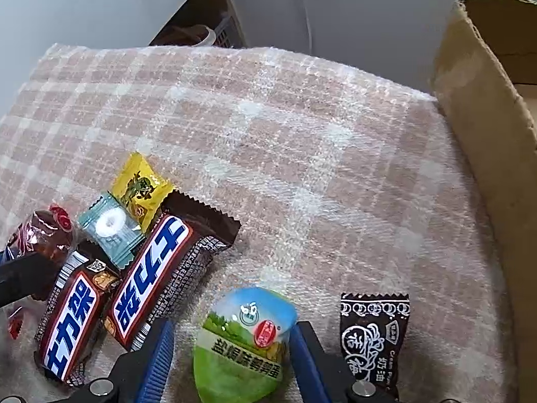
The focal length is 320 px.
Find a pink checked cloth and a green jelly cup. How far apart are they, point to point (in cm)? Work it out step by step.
Pink checked cloth: pixel (302, 129), depth: about 14.3 cm
Green jelly cup: pixel (237, 360), depth: about 11.0 cm
Difference in the image plane: about 10.4 cm
Depth difference = 14.3 - 11.0 = 3.3 cm
Distance = sqrt(difference in the image plane^2 + depth difference^2) = sqrt(10.4^2 + 3.3^2) = 10.9 cm
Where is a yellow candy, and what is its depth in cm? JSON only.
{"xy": [141, 189], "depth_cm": 15.0}
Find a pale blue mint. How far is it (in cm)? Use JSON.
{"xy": [113, 227], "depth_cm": 15.4}
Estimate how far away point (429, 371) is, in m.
0.104
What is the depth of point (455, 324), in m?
0.105
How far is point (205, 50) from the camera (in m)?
0.172
